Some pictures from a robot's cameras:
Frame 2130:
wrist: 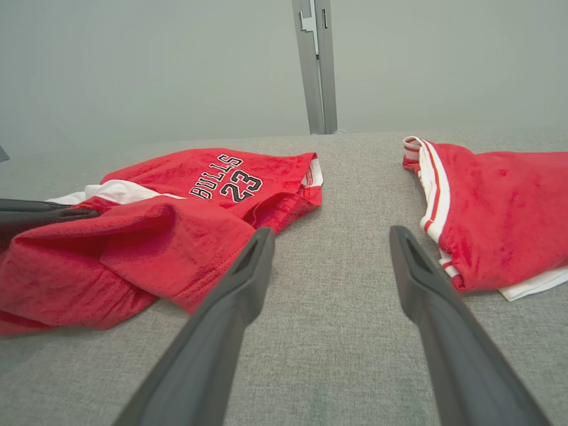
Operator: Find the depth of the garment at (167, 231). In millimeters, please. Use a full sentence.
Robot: The distance between the lens and the garment at (167, 231) is 192 mm.
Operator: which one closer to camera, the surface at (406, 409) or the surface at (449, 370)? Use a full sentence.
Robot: Between the surface at (406, 409) and the surface at (449, 370), the one more in the foreground is the surface at (449, 370).
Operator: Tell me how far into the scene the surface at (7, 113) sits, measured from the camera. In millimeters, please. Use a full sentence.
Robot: In camera coordinates, the surface at (7, 113) has a depth of 764 mm.
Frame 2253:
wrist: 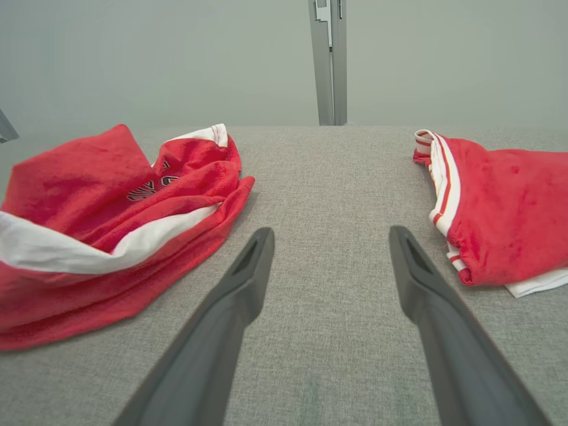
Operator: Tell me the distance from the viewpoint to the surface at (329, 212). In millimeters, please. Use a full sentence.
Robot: In this image, the depth of the surface at (329, 212) is roughly 233 mm.
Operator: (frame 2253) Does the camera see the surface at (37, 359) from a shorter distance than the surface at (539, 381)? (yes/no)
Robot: No.
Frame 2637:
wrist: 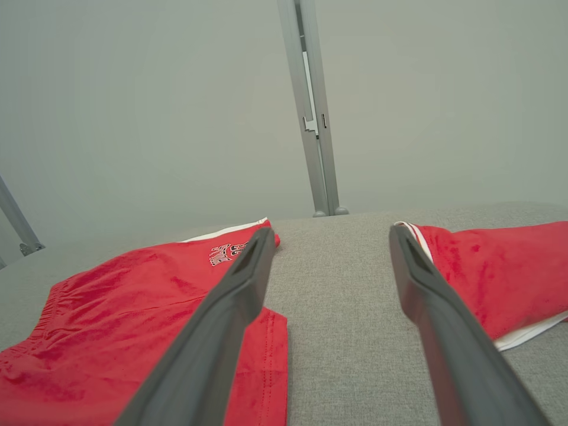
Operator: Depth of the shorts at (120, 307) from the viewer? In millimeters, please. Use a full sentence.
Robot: From the lens, the shorts at (120, 307) is about 324 mm away.
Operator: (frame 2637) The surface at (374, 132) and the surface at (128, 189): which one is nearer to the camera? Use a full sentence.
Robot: In the depth comparison of the surface at (374, 132) and the surface at (128, 189), the closer one is the surface at (374, 132).
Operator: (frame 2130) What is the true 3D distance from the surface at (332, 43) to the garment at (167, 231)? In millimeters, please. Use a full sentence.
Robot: The surface at (332, 43) and the garment at (167, 231) sit about 527 mm from each other.
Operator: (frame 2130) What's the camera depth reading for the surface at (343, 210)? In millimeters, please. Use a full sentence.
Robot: Measured from the camera, the surface at (343, 210) is 242 mm away.
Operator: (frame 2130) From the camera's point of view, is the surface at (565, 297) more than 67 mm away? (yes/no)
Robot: Yes.
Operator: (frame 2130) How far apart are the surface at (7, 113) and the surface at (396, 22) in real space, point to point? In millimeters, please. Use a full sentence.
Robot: As the crow flies, the surface at (7, 113) to the surface at (396, 22) is 928 mm.
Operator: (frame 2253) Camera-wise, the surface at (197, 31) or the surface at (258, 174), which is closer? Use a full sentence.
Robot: The surface at (197, 31) and the surface at (258, 174) differ in depth, and the closer of them is the surface at (258, 174).
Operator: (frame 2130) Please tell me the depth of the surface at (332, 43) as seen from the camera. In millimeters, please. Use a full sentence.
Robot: The depth of the surface at (332, 43) is 555 mm.
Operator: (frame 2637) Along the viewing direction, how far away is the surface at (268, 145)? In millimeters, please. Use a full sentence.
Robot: Seen from the camera, the surface at (268, 145) lies at a depth of 636 mm.
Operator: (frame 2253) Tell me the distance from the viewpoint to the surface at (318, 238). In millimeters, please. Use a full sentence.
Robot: The distance from the camera to the surface at (318, 238) is 213 mm.
